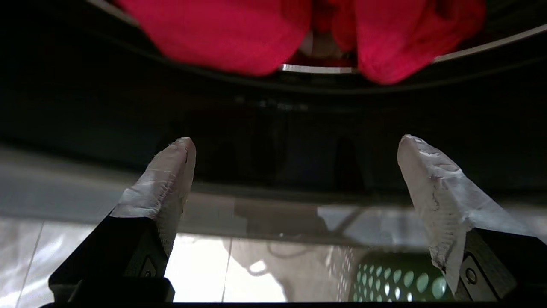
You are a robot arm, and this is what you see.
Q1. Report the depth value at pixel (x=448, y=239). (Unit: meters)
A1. Maybe 0.083 meters.

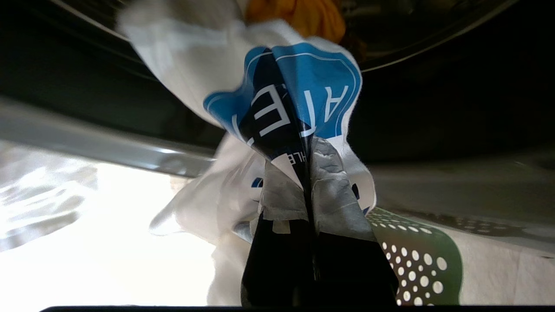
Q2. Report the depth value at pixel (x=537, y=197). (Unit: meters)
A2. Maybe 0.210 meters.

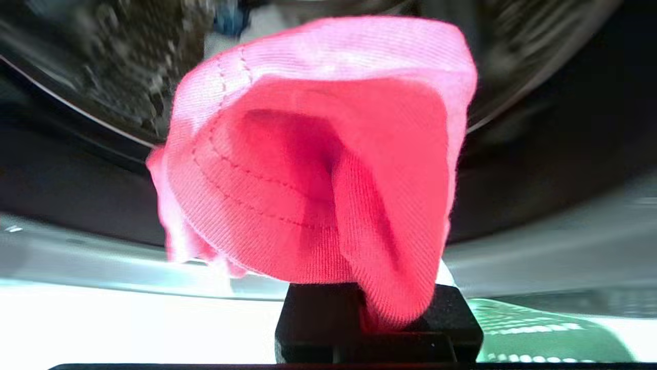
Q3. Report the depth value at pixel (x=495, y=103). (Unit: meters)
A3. Maybe 0.269 meters.

